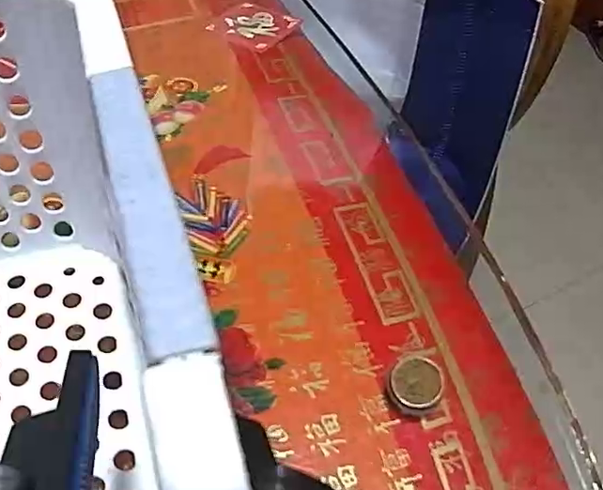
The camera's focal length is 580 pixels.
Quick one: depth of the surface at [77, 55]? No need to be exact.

164 millimetres.

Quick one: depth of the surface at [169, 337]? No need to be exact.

76 millimetres.

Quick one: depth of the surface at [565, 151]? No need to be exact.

1495 millimetres.

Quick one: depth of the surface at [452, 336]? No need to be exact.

225 millimetres.

